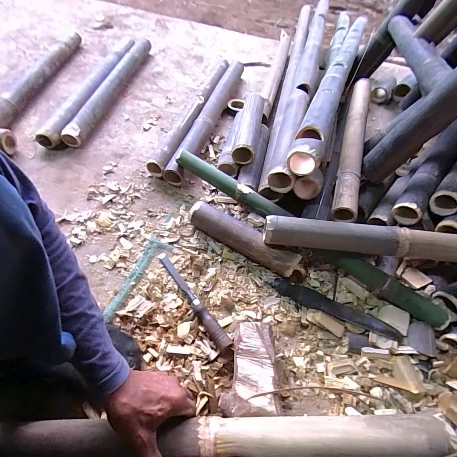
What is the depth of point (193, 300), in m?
0.539
